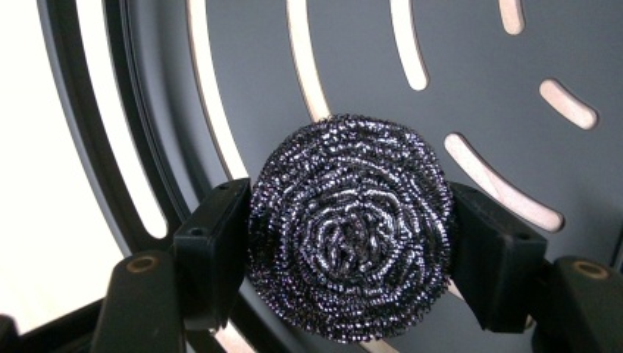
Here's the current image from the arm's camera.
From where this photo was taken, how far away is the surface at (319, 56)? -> 12.7 centimeters
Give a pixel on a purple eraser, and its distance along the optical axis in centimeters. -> Not in frame
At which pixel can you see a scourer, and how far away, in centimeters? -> (351, 227), 6.4 centimeters
